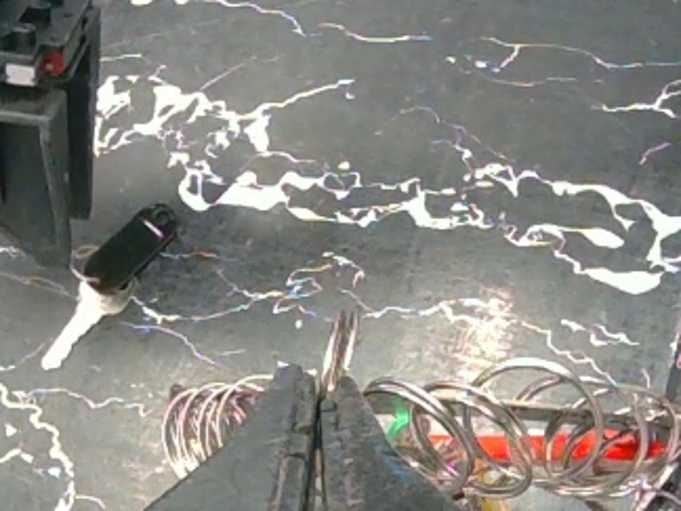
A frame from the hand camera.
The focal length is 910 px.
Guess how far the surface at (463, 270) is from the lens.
14 inches

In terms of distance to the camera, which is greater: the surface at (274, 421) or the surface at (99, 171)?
the surface at (99, 171)

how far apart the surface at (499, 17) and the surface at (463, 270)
5 inches

